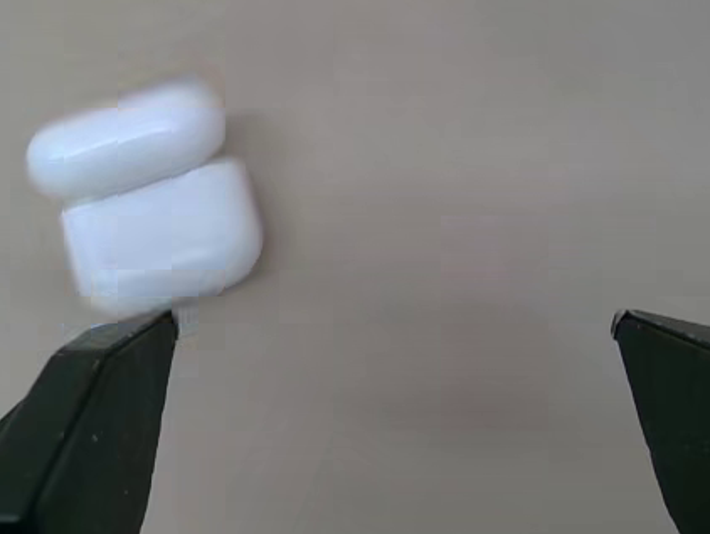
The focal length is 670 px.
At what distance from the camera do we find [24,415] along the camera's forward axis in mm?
64

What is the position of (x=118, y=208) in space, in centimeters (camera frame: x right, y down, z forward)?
(-6.2, -1.5, 17.3)

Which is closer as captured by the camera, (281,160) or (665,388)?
(665,388)

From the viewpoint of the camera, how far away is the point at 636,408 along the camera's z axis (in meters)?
0.10

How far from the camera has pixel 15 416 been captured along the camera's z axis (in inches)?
2.51

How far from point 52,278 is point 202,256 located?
1.73 inches

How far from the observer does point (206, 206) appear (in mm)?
173

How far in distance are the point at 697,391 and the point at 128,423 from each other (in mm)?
68

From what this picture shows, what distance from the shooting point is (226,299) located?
0.17 meters

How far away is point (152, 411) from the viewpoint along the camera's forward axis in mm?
87

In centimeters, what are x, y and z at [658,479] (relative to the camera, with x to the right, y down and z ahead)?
(4.1, 2.8, 8.8)

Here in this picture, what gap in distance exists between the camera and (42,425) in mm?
63

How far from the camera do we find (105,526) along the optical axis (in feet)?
0.22

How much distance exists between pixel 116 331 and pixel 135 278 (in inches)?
3.51

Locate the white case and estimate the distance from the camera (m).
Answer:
[157, 214], 0.172 m

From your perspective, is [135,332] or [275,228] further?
[275,228]

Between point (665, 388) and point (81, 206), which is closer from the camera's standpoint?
point (665, 388)
